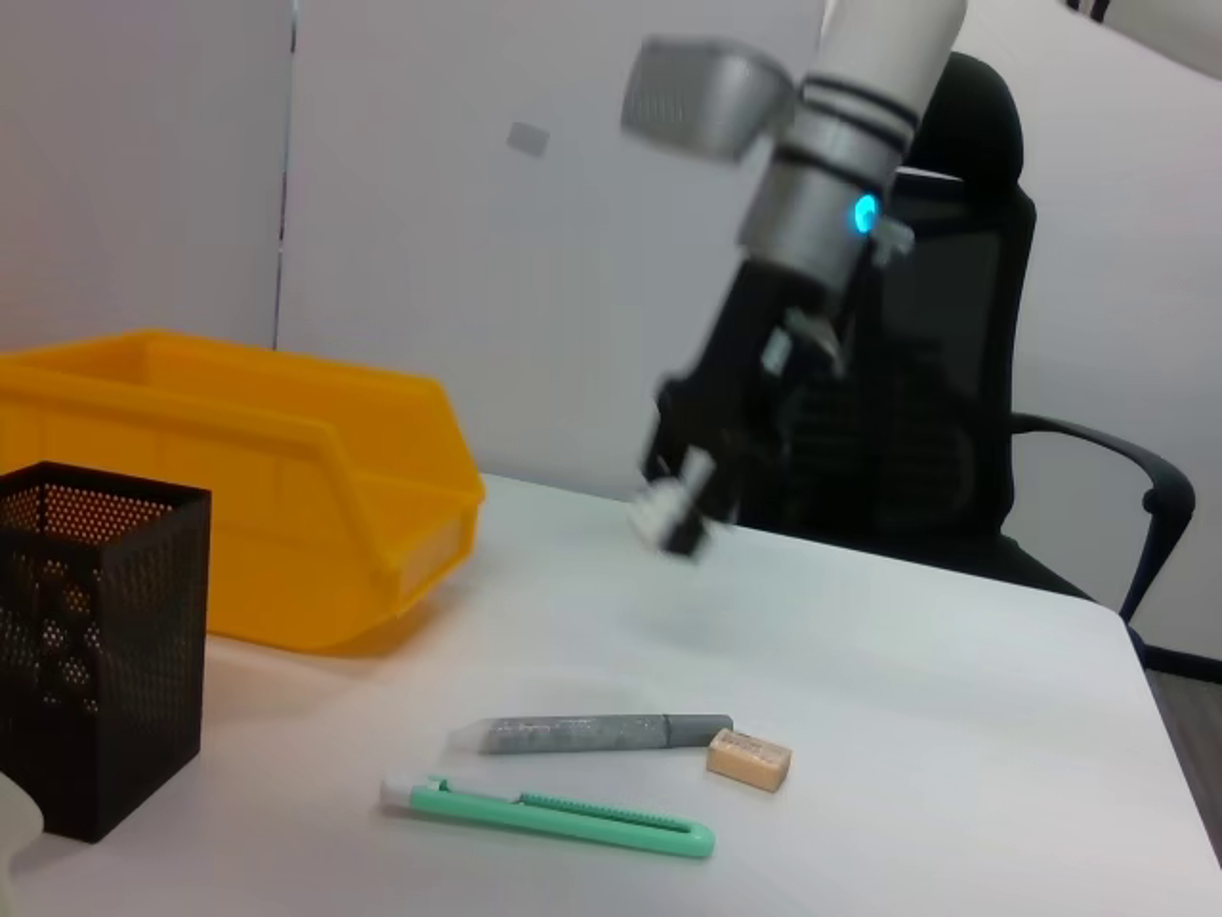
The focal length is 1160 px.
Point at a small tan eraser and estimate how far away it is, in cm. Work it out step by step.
Pixel: (745, 759)
Edge pixels: (709, 746), (786, 772)
Span in pixels = √((786 − 709)² + (772 − 746)²) = 81 px
Physical span ≈ 3.4 cm
Distance from the camera = focal length × physical span ÷ span in pixels = 1160 × 3.4 ÷ 81 = 48.7 cm
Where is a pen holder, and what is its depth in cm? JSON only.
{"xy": [104, 553], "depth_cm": 37.4}
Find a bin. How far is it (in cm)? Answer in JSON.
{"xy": [337, 469], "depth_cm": 52.0}
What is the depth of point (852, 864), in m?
0.448
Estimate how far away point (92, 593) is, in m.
0.377
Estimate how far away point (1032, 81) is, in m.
2.212
